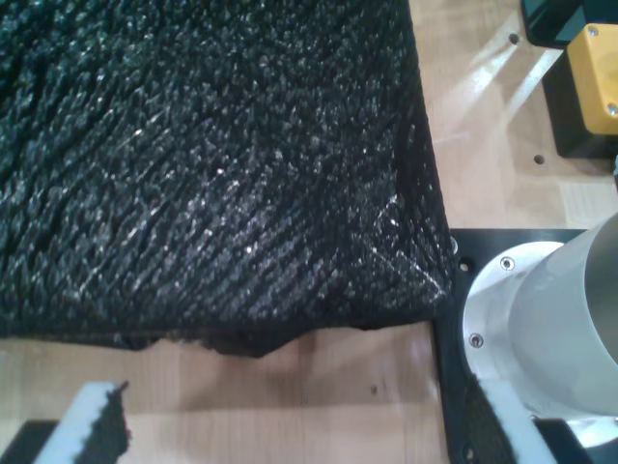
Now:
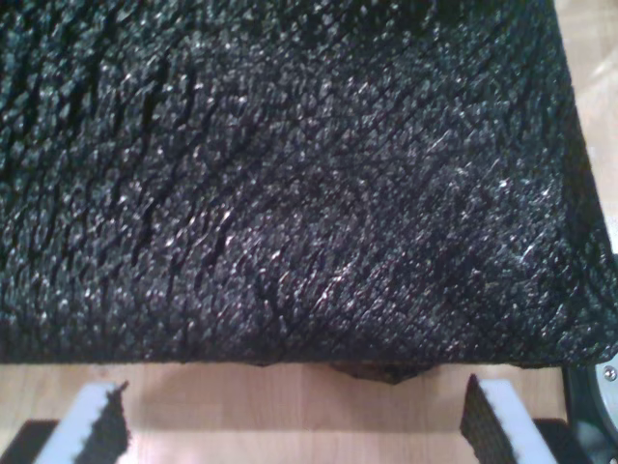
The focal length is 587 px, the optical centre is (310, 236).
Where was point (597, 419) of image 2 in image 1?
[471, 387]
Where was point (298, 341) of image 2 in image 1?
[130, 312]
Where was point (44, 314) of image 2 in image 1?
out of view
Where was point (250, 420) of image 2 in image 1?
[125, 403]
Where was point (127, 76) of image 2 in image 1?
out of view
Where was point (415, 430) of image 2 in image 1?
[291, 406]
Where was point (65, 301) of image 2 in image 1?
out of view
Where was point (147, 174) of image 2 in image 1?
out of view
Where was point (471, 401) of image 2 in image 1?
on the gripper
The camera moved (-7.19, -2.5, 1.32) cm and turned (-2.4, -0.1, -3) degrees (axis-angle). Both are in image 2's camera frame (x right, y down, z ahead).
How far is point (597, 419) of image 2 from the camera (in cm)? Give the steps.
In image 1: (471, 387)
Lens distortion: small
Without the rotation = (471, 387) rotated by (2.4, 0.1, 3) degrees = (463, 369)
Shift in x = 463 - 597 = -134 px
Pixels from centre = 463 - 310 = 153 px
Depth = (focal length · move right - pixels from centre · move ahead) / shift = (587 · (-7.19) - 153 · 1.32) / (-134) = (-4220.53 - 201.96) / (-134) = -4422.49 / (-134) = 33.0 cm
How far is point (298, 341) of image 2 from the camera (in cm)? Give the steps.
In image 1: (130, 312)
Lens distortion: small
Without the rotation = (130, 312) rotated by (2.4, 0.1, 3) degrees = (129, 278)
Shift in x = 129 - 298 = -169 px
Pixels from centre = 129 - 310 = -181 px
Depth = (focal length · move right - pixels from centre · move ahead) / shift = (587 · (-7.19) - (-181) · 1.32) / (-169) = (-4220.53 - (-238.92)) / (-169) = -3981.61 / (-169) = 23.6 cm
